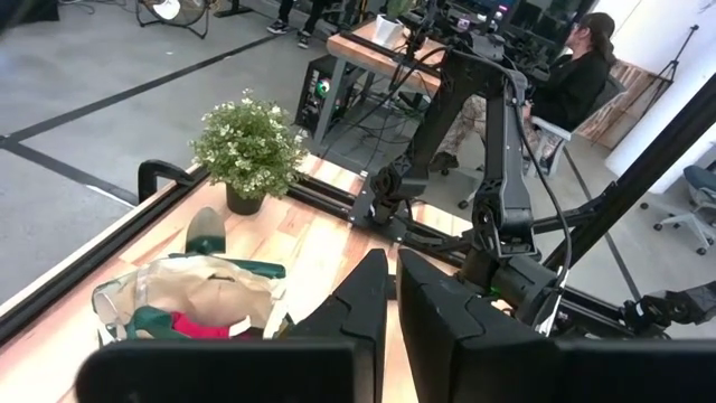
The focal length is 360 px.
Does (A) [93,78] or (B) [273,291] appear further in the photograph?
(A) [93,78]

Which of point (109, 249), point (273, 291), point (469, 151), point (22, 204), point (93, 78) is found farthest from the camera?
point (469, 151)

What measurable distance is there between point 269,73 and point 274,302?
3747mm

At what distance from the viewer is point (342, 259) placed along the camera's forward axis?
725 millimetres

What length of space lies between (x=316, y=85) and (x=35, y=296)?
8.005ft

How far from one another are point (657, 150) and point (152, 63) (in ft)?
11.917

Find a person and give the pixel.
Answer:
(582, 67)

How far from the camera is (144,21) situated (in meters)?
3.816

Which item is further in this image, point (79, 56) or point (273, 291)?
point (79, 56)

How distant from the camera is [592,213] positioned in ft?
2.298

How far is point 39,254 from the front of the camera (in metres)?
1.473

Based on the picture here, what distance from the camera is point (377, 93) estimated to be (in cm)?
307.0

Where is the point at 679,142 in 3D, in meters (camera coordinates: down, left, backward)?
(-0.098, -0.506, -0.568)

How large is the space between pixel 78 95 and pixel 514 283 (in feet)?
9.925

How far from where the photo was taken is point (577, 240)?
28.87 inches

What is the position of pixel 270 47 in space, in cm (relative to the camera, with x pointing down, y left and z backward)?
(-192.3, 110.7, -442.6)

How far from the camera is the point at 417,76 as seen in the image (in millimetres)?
1816

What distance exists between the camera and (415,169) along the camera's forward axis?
70.2 centimetres
